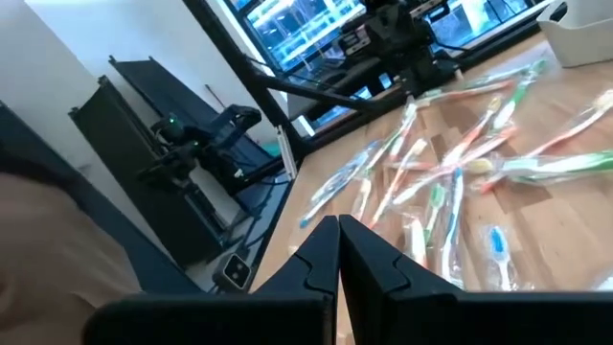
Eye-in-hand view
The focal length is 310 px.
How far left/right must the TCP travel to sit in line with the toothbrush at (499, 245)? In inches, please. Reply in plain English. Compared with the fingertips, the toothbrush at (499, 245) sits off to the side by 6.4 inches right.
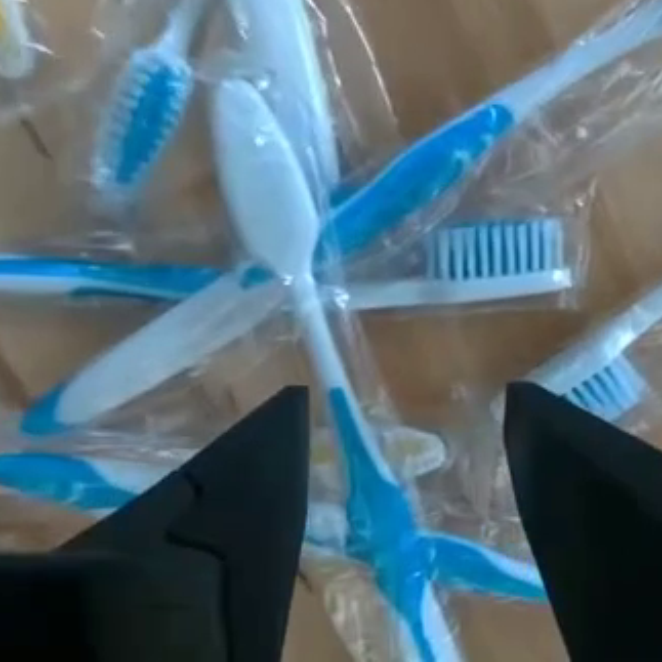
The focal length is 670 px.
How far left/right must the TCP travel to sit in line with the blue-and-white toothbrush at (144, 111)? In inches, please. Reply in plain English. Compared with the fingertips, the blue-and-white toothbrush at (144, 111) sits off to the side by 2.1 inches left.
